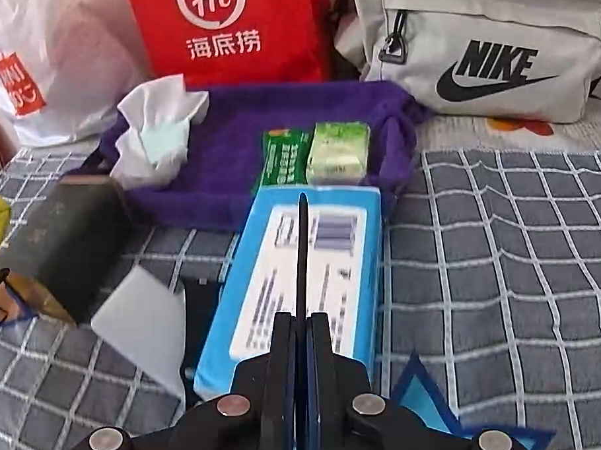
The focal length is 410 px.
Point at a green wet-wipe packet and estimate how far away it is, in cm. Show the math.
Pixel: (337, 160)
Edges: (310, 153), (368, 153)
Span in the image = 368 − 310 = 58 px
True span ≈ 5.3 cm
Depth = focal length × true span / span in the image = 410 × 5.3 / 58 = 37.5 cm
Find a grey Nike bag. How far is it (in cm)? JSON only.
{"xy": [477, 37], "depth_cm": 37.5}
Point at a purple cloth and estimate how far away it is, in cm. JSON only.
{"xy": [209, 196], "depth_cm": 33.4}
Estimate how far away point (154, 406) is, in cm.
24.1
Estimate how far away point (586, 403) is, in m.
0.19
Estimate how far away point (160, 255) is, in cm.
34.1
